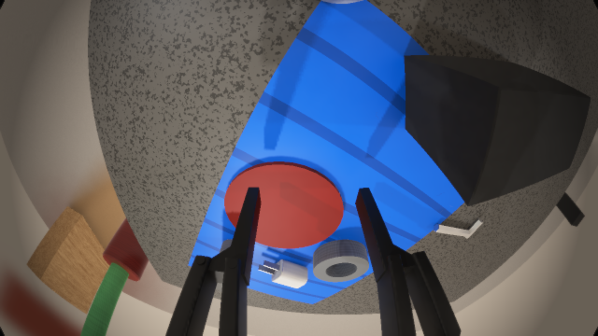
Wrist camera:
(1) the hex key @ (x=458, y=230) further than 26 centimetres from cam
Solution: no
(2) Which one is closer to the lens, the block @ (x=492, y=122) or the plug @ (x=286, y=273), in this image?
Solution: The block is closer.
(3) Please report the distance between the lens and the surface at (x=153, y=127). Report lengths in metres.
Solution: It's 0.129 metres away.
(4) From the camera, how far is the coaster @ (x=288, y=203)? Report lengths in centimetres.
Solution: The depth is 15.9 centimetres.
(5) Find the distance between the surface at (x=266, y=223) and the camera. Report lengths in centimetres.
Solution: Its depth is about 17.3 centimetres.
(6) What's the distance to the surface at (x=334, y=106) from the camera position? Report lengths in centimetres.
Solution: Looks like 12.0 centimetres.
